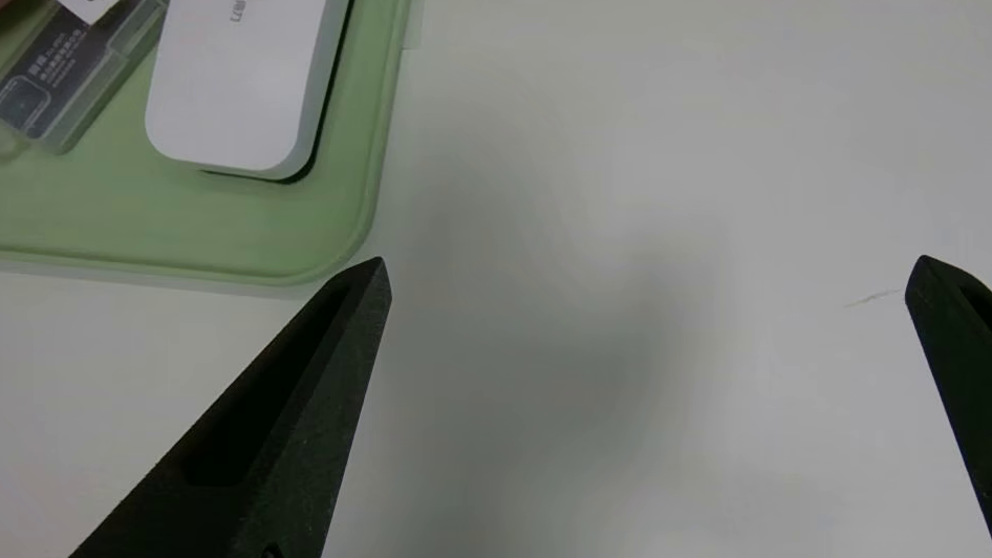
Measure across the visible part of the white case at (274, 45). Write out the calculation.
True span: about 6.4 cm
Edges: (166, 17), (336, 61)
Span in pixels = sqrt((336 - 166)^2 + (61 - 17)^2) = 176 px
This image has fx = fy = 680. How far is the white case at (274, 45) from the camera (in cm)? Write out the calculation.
Depth = focal length * true span / span in pixels = 680 * 6.4 / 176 = 24.7 cm
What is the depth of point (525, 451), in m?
0.257
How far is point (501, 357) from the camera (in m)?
0.263
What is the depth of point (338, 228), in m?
0.272
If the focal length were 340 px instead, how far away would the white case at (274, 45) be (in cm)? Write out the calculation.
Depth = focal length * true span / span in pixels = 340 * 6.4 / 176 = 12.4 cm
